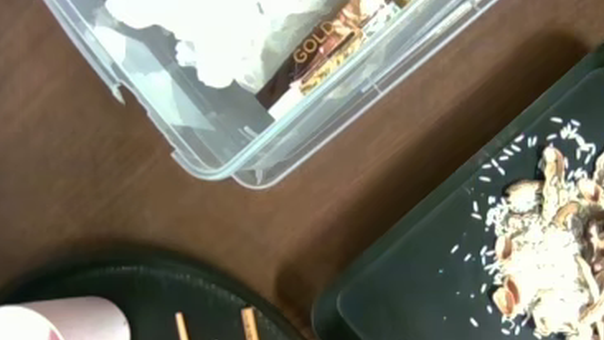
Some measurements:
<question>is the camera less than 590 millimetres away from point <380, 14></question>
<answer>yes</answer>
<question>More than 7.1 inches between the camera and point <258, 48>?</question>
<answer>yes</answer>
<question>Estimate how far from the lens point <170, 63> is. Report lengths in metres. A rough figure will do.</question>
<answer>~0.39 metres</answer>
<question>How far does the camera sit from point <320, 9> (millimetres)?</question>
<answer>~369 millimetres</answer>
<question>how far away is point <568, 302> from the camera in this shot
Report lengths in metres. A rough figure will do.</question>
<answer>~0.33 metres</answer>
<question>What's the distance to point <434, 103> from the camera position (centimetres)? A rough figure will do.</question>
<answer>~37 centimetres</answer>
